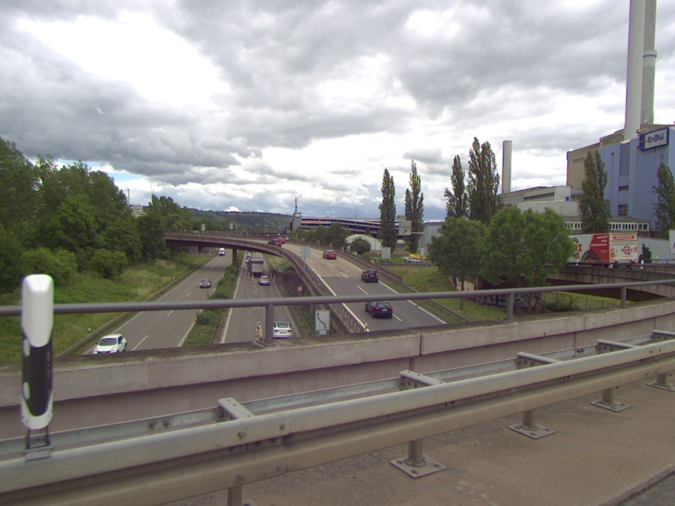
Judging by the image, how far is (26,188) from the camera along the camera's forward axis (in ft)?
249

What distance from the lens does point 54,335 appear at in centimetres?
4132

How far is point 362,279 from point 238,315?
52.5ft

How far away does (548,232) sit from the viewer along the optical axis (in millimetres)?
40604

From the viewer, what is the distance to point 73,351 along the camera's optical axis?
39.6 m

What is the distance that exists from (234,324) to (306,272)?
12.6 m

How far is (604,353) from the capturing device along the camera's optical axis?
165 inches

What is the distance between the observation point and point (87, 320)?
49.8 meters

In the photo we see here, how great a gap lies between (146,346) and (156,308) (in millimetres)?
20910

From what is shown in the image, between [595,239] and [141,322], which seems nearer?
[595,239]

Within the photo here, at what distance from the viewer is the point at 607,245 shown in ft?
146

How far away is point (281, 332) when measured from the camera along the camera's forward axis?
46.3m

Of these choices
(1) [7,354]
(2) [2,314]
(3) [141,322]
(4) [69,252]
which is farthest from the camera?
(4) [69,252]

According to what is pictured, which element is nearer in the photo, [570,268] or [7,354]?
[7,354]

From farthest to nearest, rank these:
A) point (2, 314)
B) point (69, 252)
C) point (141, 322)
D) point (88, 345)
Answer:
point (69, 252) > point (141, 322) > point (2, 314) > point (88, 345)

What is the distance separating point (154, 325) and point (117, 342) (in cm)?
1114

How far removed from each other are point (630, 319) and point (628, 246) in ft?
137

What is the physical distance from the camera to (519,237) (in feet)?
143

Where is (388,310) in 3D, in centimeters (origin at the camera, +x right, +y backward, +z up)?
(418, -4205, -459)

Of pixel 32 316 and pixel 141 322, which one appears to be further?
pixel 141 322

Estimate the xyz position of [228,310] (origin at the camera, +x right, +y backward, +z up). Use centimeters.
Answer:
(-1305, -6021, -666)

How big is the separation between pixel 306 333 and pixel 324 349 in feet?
24.4

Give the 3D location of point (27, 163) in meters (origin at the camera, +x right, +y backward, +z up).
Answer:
(-47.23, -75.33, 13.01)
